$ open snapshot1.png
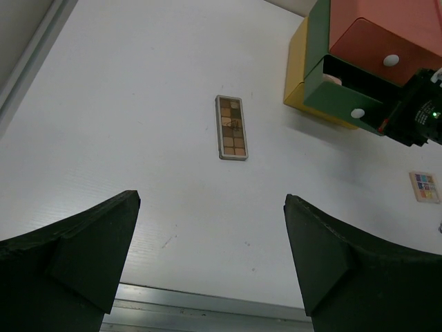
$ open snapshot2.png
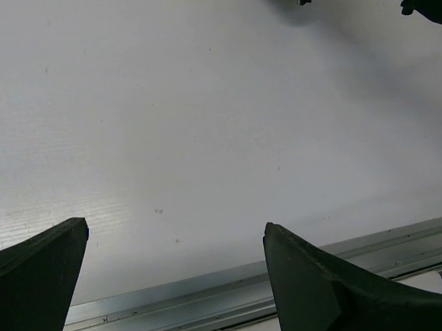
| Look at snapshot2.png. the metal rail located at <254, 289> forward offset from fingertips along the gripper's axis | 3 inches |
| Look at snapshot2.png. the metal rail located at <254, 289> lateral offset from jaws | 3 inches to the right |
